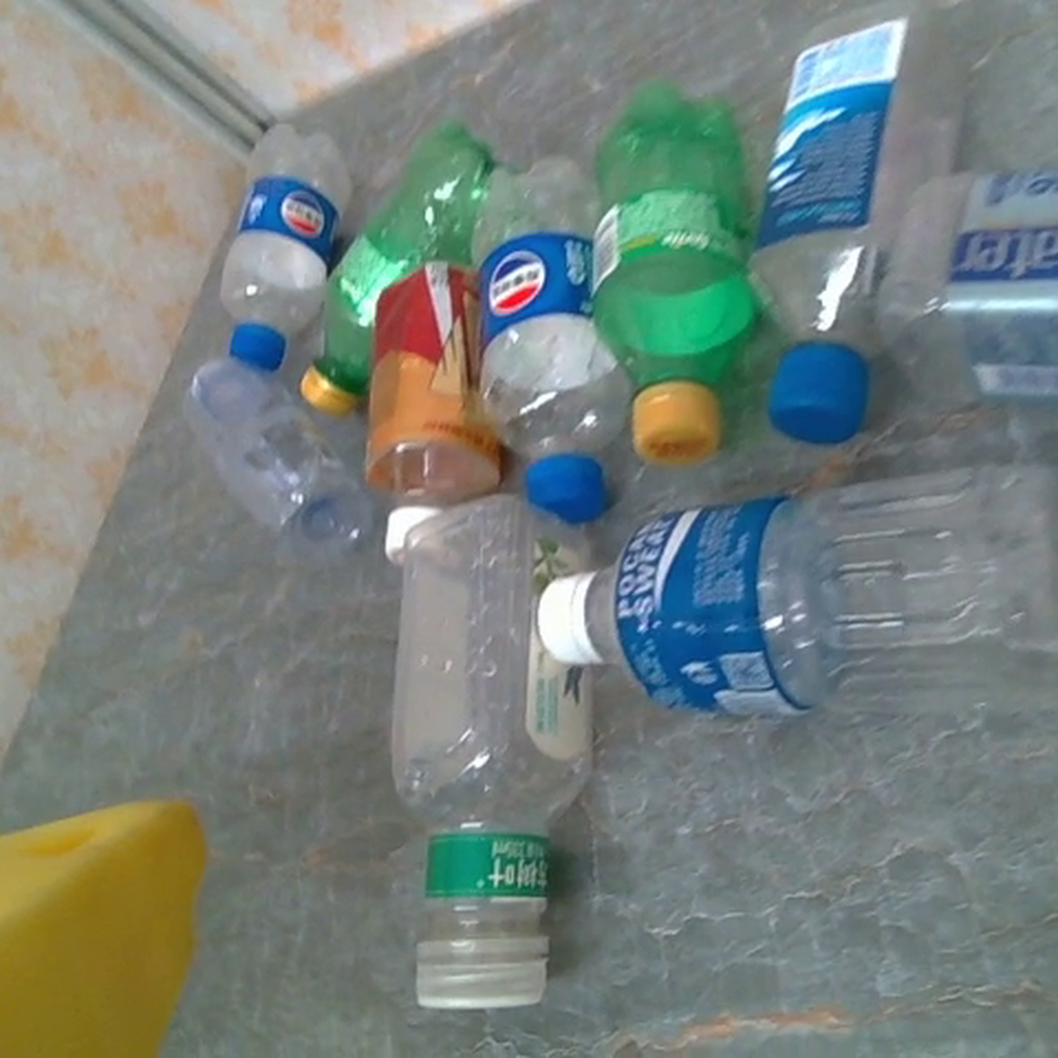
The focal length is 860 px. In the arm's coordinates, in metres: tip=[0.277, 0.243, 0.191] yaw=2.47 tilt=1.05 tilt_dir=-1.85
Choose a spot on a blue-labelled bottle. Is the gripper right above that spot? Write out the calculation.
Blue-labelled bottle: pixel (805, 594)
Going straight down, the gripper lands at: (1014, 913)
Offset right in the image ~ -0.024 m
Offset up in the image ~ 0.073 m
Image right, in the arm's axes = (cos(yaw), sin(yaw)) = (cos(2.47), sin(2.47)) = (-0.783, 0.622)
Image up, in the arm's axes = (-sin(yaw), cos(yaw)) = (-0.622, -0.783)
Move = offset right * image right + offset up * image up = -0.024 * (-0.783, 0.622) + 0.073 * (-0.622, -0.783) = (-0.027, -0.072) m
New position = tip + move = (0.277, 0.243) + (-0.027, -0.072) = (0.250, 0.171) m
Length of the move = sqrt((-0.027)**2 + (-0.072)**2) = 0.077 m
Lined up (within 0.02 m)? 0.077 >= 0.02, so no
